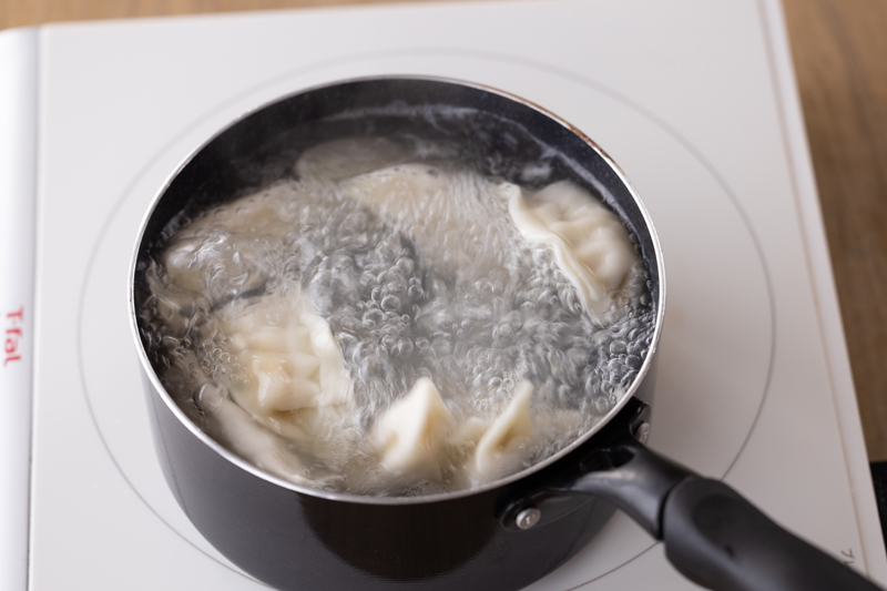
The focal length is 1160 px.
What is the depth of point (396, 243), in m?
0.451
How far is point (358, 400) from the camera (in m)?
0.409
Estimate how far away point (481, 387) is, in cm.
41.5
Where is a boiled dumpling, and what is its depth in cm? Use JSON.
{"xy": [437, 214], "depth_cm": 45.9}
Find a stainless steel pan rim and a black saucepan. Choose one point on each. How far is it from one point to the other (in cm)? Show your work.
Stainless steel pan rim: pixel (438, 496), depth: about 35.2 cm
Black saucepan: pixel (496, 510), depth: about 36.3 cm
Difference across the image: about 1.9 cm
Depth difference = 36.3 - 35.2 = 1.1 cm
Distance = sqrt(difference across the image^2 + depth difference^2) = sqrt(1.9^2 + 1.1^2) = 2.2 cm
